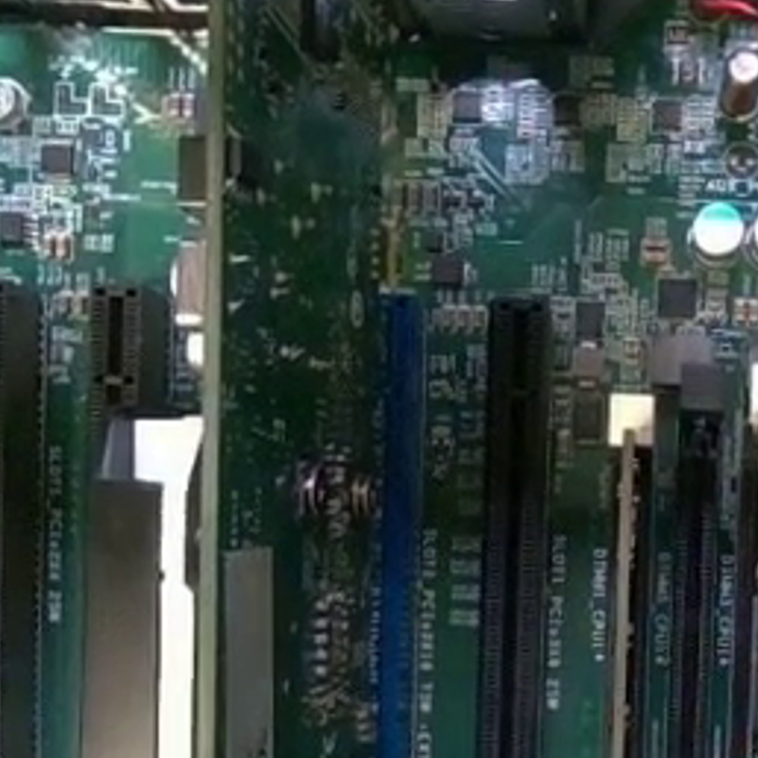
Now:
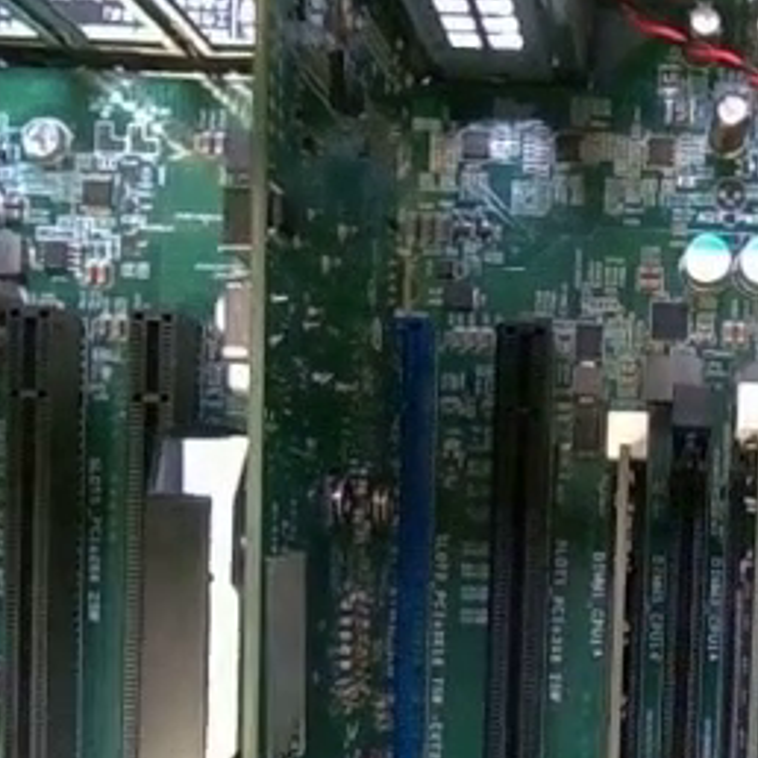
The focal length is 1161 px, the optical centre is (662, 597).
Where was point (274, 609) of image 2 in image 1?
[233, 609]
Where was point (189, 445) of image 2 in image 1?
[141, 426]
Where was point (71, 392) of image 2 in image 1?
[28, 374]
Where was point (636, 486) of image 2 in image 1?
[640, 476]
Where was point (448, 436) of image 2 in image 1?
[436, 422]
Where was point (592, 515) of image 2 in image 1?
[593, 508]
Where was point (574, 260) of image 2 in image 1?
[573, 231]
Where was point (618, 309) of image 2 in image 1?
[621, 286]
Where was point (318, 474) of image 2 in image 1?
[288, 459]
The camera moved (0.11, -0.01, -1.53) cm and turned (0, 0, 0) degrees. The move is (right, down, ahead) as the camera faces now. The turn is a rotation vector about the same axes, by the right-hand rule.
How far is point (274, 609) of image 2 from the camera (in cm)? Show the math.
Same point in image 1: (233, 609)
Lens distortion: small
With the camera's turn undone = (233, 609) rotated by (0, 0, 0) degrees = (233, 609)
Shift in x = 233 − 274 = -41 px
Pixels from centre = 233 − 662 = -429 px
Depth = (focal length × move right − pixels from centre × move ahead) / shift = (1161 × 0.11 − (-429) × (-1.53)) / (-41) = (127.71 − 656.37) / (-41) = -528.66 / (-41) = 12.9 cm
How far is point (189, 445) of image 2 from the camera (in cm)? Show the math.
Same point in image 1: (141, 426)
Lens distortion: small
With the camera's turn undone = (141, 426) rotated by (0, 0, 0) degrees = (141, 426)
Shift in x = 141 − 189 = -48 px
Pixels from centre = 141 − 662 = -521 px
Depth = (focal length × move right − pixels from centre × move ahead) / shift = (1161 × 0.11 − (-521) × (-1.53)) / (-48) = (127.71 − 797.13) / (-48) = -669.42 / (-48) = 13.9 cm
